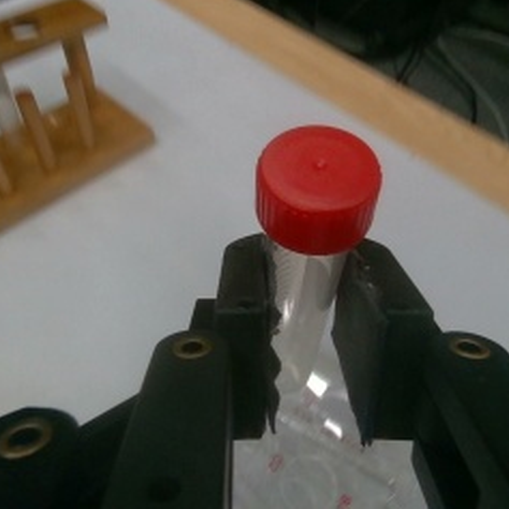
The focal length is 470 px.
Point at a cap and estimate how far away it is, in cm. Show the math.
Location: (318, 170)
Endpoints: (318, 127), (318, 254)
Span in pixels = 254 - 127 = 127 px
Physical span ≈ 1.9 cm
Depth = focal length × physical span / span in pixels = 470 × 1.9 / 127 = 7.0 cm
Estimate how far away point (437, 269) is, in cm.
28.7
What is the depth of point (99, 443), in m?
0.07
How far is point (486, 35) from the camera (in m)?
1.72
